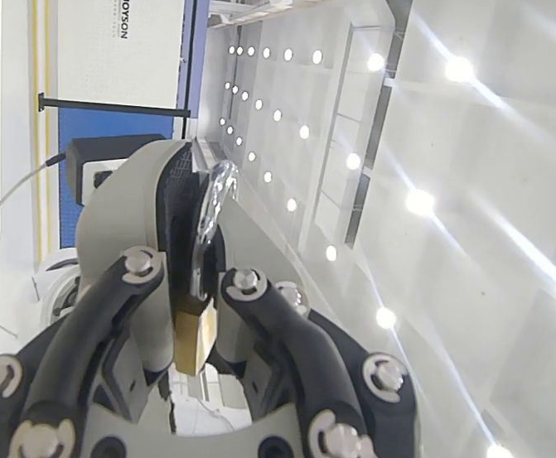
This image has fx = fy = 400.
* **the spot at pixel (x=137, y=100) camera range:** 277 cm
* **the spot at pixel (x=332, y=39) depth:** 687 cm
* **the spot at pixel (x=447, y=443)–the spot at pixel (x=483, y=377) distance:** 112 cm
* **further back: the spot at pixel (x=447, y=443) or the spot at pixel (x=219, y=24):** the spot at pixel (x=219, y=24)
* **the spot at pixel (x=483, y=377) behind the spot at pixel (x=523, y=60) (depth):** 72 cm
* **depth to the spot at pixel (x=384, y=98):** 611 cm
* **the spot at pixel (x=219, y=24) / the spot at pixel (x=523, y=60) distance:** 577 cm
